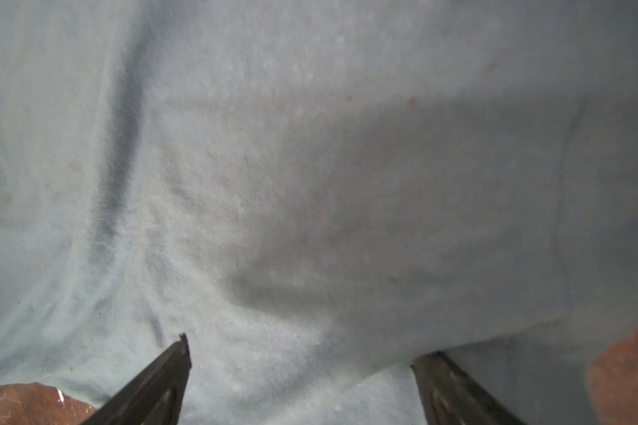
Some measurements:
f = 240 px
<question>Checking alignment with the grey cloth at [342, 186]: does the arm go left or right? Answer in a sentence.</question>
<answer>The grey cloth at [342, 186] lies to the gripper's right.</answer>
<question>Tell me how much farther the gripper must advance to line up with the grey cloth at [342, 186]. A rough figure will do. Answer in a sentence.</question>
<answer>The approach depth from the fingertips to the grey cloth at [342, 186] is about 1 in.</answer>
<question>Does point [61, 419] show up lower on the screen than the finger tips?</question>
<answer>Yes.</answer>
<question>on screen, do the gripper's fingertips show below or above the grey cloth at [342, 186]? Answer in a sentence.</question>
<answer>The gripper's fingertips appear below the grey cloth at [342, 186] in the camera image.</answer>
